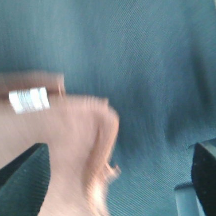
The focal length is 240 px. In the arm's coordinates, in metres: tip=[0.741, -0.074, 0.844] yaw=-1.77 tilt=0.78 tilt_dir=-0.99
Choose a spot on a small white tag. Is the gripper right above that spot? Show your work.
Small white tag: at (29, 99)
Where the gripper would land: (43, 148)
Offset right in the image ≈ -0.014 m
Offset up in the image ≈ 0.041 m
Image right, in the arm's axes = (cos(yaw), sin(yaw)) = (cos(-1.77), sin(-1.77)) = (-0.198, -0.980)
Image up, in the arm's axes = (-sin(yaw), cos(yaw)) = (0.980, -0.198)
Move = offset right × image right + offset up × image up = -0.014 × (-0.198, -0.980) + 0.041 × (0.980, -0.198) = (0.043, 0.006) m
Goal = tip + move = (0.741, -0.074) + (0.043, 0.006) = (0.784, -0.068) m
Length of the move = √(0.043² + 0.006²) = 0.043 m
Lined up (within 0.02 m)? 0.043 ≥ 0.02, so no
